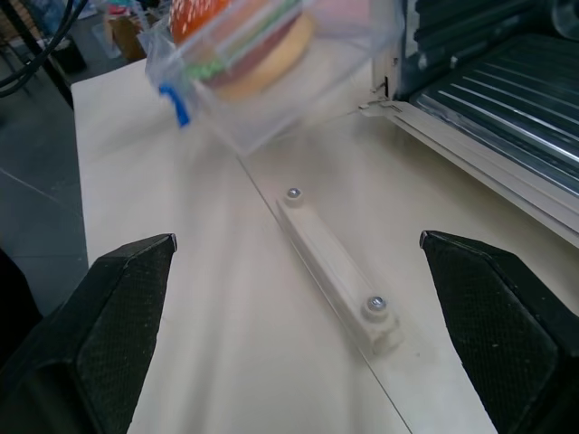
which nearer the spot at pixel 149,310 vs the door handle @ 330,272: The spot at pixel 149,310
camera depth of the spot at pixel 517,98: 27.3 centimeters
camera-nearest of the spot at pixel 469,344 and the spot at pixel 251,344: The spot at pixel 469,344
range the spot at pixel 469,344 to the door handle @ 330,272: 14.9 centimeters
farther from camera (the spot at pixel 164,285 vs the spot at pixel 543,99): The spot at pixel 543,99
the spot at pixel 566,259 camera depth: 20.2 centimeters
Euclidean distance the spot at pixel 566,259 to the spot at pixel 543,99: 13.3 centimeters
